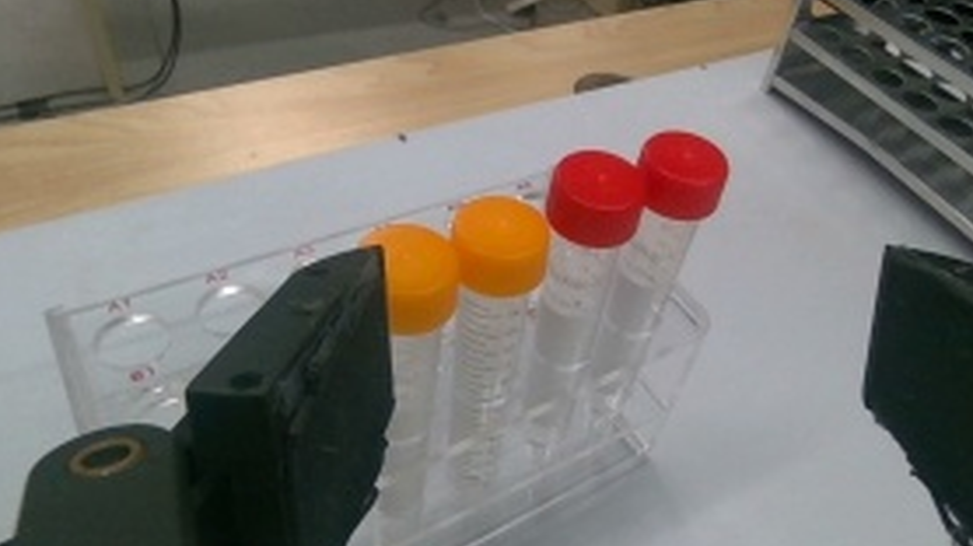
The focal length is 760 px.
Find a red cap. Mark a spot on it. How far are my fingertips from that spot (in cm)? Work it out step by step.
Where the fingertips would meet: at (619, 300), depth ≈ 11.2 cm
Red cap: at (596, 194), depth ≈ 16.0 cm
Ahead = object depth − fingertip depth = 16.0 − 11.2 = 4.8 cm
Right of the fingertips ≈ -0.1 cm
Down from the fingertips ≈ -2.1 cm
Straight-line distance = √(ahead² + right² + down²) = √(4.8² + (-0.1)² + (-2.1)²) = 5.2 cm
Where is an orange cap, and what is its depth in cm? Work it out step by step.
Position in the image: (421, 264)
Opposite edges: (400, 224), (434, 327)
Size in the image = √((434 − 400)² + (327 − 224)²) = 108 px
True size ≈ 2.2 cm
Depth = focal length × true size / size in the image = 760 × 2.2 / 108 = 15.5 cm
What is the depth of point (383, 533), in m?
0.214
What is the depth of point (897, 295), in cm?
9.7
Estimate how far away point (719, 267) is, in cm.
34.2
